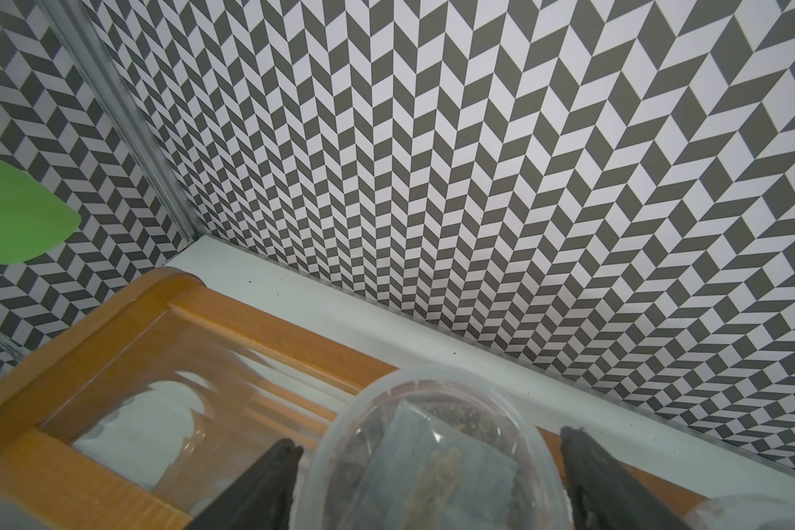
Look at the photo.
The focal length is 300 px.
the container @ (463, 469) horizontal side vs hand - right
